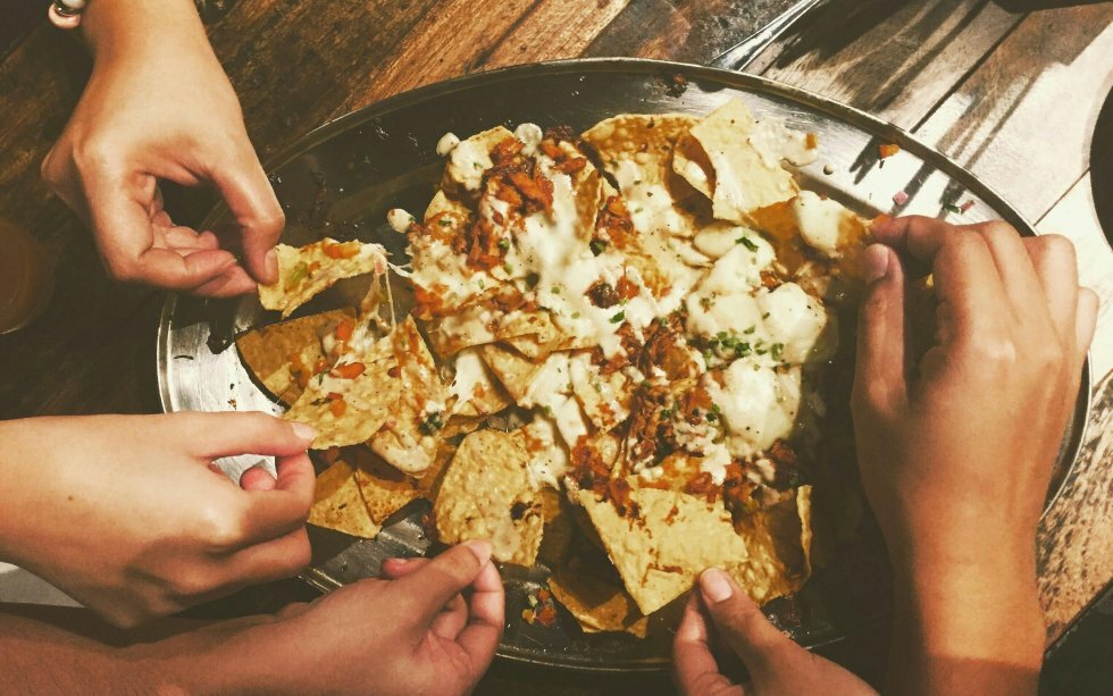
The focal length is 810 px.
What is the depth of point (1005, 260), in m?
0.287
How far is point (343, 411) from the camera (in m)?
0.315
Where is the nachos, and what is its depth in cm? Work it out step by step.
Pixel: (588, 355)
Edge pixels: (289, 410), (852, 296)
Size in the image = sqrt((852 - 289)^2 + (410 - 296)^2) = 574 px
Physical size: about 23.2 cm
Depth = focal length * physical size / size in the image = 810 * 23.2 / 574 = 32.7 cm
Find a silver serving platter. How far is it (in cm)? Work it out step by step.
Pixel: (410, 175)
Edge pixels: (172, 298), (1030, 229)
Size in the image = sqrt((1030 - 172)^2 + (298 - 229)^2) = 861 px
Physical size: about 36.4 cm
Depth = focal length * physical size / size in the image = 810 * 36.4 / 861 = 34.2 cm
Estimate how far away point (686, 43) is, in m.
0.365
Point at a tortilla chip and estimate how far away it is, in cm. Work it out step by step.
Pixel: (663, 541)
Edge pixels: (575, 500), (745, 559)
Size in the image = sqrt((745 - 575)^2 + (559 - 500)^2) = 180 px
Physical size: about 7.0 cm
Depth = focal length * physical size / size in the image = 810 * 7.0 / 180 = 31.5 cm
